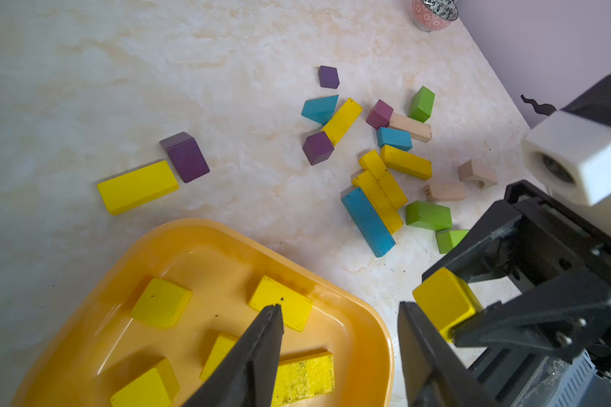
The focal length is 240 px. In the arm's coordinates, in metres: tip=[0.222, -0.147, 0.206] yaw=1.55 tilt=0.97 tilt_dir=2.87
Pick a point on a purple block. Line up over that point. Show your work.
Purple block: pixel (188, 157)
Spot straight below the gripper: (275, 313)
Offset right in the image: about -0.114 m
Offset up in the image: about 0.145 m
Image right, in the arm's axes = (cos(yaw), sin(yaw)) = (cos(1.55), sin(1.55)) = (0.021, 1.000)
Image up, in the arm's axes = (-sin(yaw), cos(yaw)) = (-1.000, 0.021)
Move = offset right * image right + offset up * image up = -0.114 * (0.021, 1.000) + 0.145 * (-1.000, 0.021) = (-0.147, -0.111) m
New position = tip + move = (0.222, -0.147) + (-0.147, -0.111) = (0.075, -0.258) m
Length of the move = sqrt((-0.147)^2 + (-0.111)^2) = 0.184 m
Lined up already (within 0.02 m)? 0.184 >= 0.02, so no
